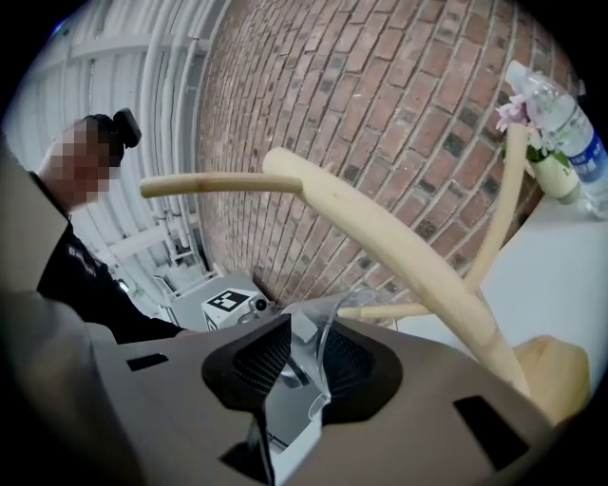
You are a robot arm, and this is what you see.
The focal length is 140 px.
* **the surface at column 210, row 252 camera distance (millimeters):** 1679
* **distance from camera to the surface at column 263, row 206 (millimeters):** 622
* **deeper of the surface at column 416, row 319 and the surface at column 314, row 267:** surface at column 314, row 267
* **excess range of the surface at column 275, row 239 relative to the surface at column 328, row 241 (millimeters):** 181
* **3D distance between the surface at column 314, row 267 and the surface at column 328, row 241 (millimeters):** 137
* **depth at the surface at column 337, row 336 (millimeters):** 83
